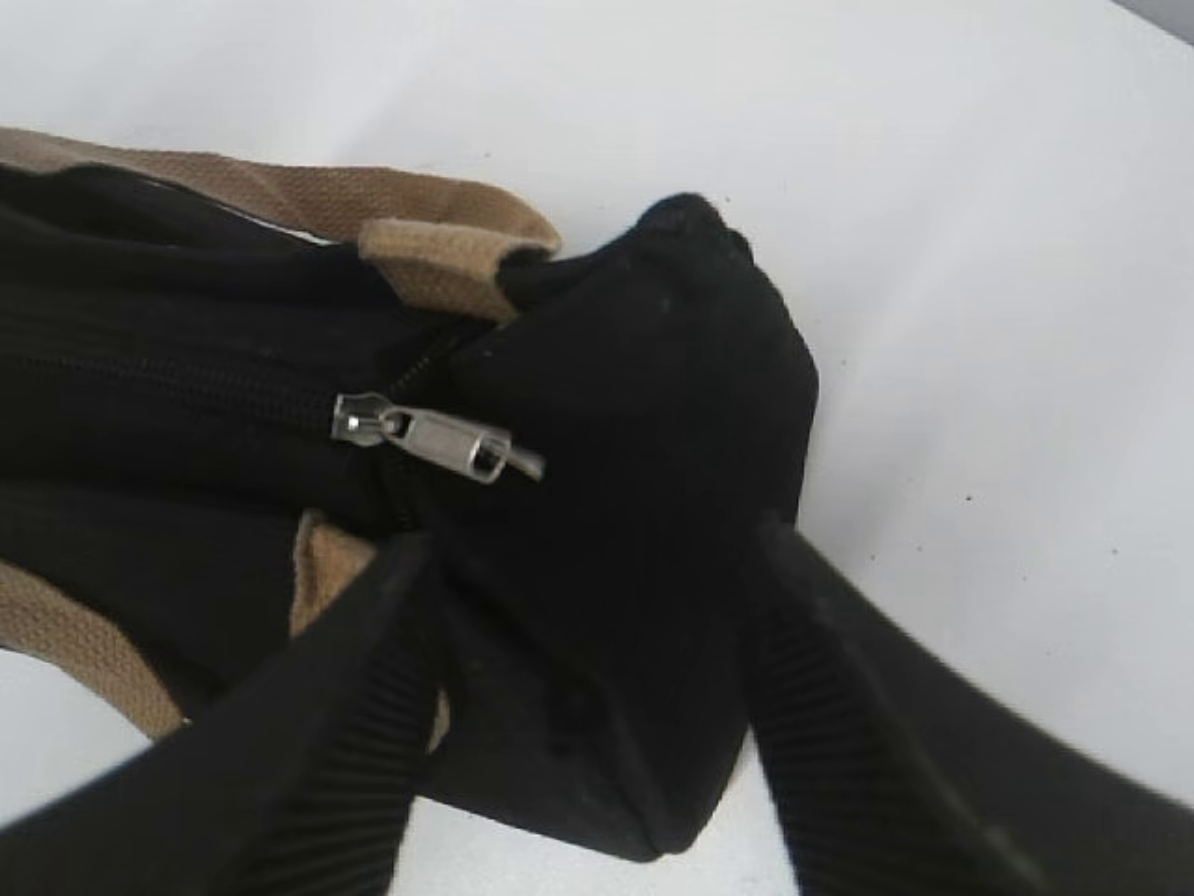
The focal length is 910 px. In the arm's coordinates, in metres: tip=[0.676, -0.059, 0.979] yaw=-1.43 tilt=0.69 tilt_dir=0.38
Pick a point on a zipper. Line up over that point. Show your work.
Zipper: pixel (187, 374)
Where the gripper would land: (696, 624)
Gap right in the picture: about -0.076 m
Gap up in the picture: about 0.042 m
Picture right, in the arm's axes = (cos(yaw), sin(yaw)) = (cos(-1.43), sin(-1.43)) = (0.140, -0.990)
Picture up, in the arm's axes = (-sin(yaw), cos(yaw)) = (0.990, 0.140)
Move = gap right * picture right + gap up * picture up = -0.076 * (0.140, -0.990) + 0.042 * (0.990, 0.140) = (0.031, 0.081) m
Target = tip + move = (0.676, -0.059) + (0.031, 0.081) = (0.707, 0.022) m
Distance to move = sqrt(0.031^2 + 0.081^2) = 0.087 m
Lined up before moving (within 0.02 m)? 0.087 >= 0.02, so no
